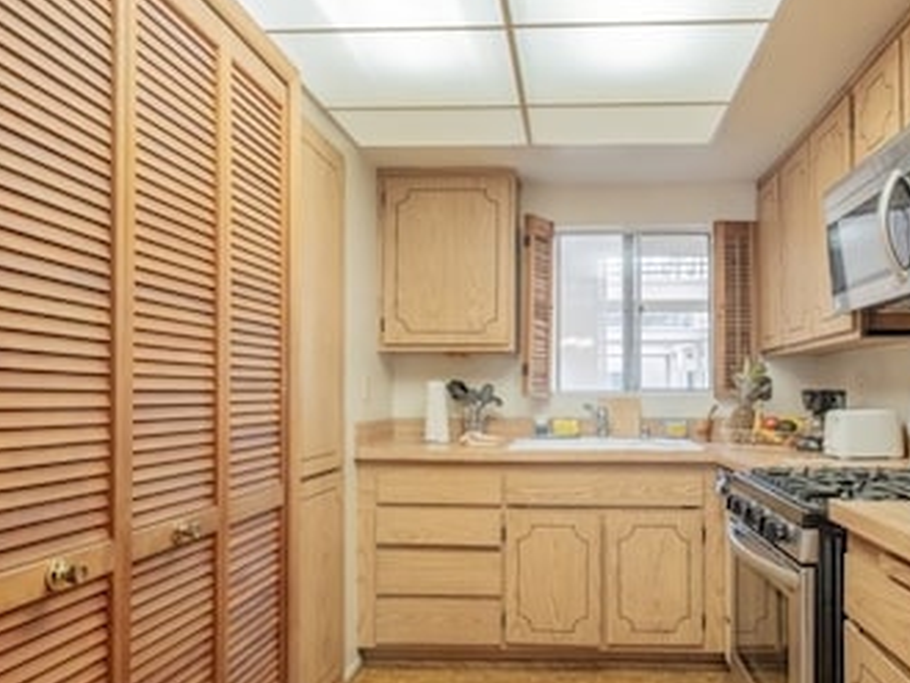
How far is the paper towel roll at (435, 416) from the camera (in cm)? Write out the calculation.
Opposite edges: (437, 380), (436, 444)
True span ≈ 30.3 cm
Span in the image = √((437 − 436)² + (444 − 380)²) = 64 px
Focal length ≈ 720 px
Distance from the camera = focal length × true span / span in the image = 720 × 30.3 / 64 = 340.9 cm
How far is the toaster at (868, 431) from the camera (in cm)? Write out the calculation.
Opposite edges: (822, 434), (903, 434)
True span ≈ 29.1 cm
Span in the image = 903 − 822 = 81 px
Distance from the camera = focal length × true span / span in the image = 720 × 29.1 / 81 = 258.7 cm
